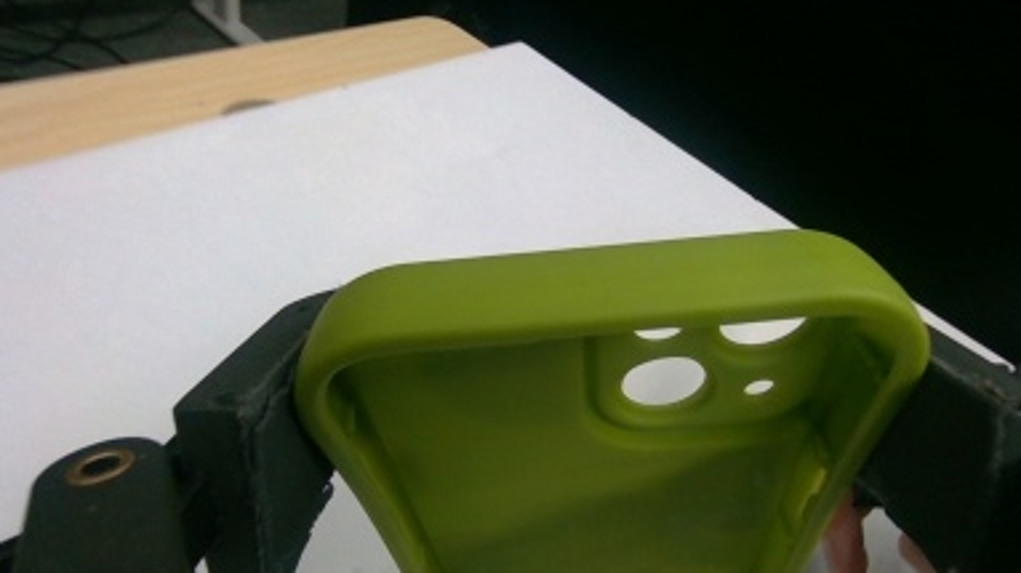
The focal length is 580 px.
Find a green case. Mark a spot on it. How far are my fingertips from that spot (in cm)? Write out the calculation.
Where the fingertips would meet: pixel (588, 318), depth ≈ 11.2 cm
Green case: pixel (558, 489), depth ≈ 9.5 cm
Ahead = object depth - fingertip depth = 9.5 - 11.2 = -1.7 cm
Right of the fingertips ≈ -0.7 cm
Down from the fingertips ≈ 2.7 cm
Total distance = √(ahead² + right² + down²) = √((-1.7)² + (-0.7)² + 2.7²) = 3.3 cm
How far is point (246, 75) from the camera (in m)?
0.404
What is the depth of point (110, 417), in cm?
20.4
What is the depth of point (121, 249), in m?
0.253
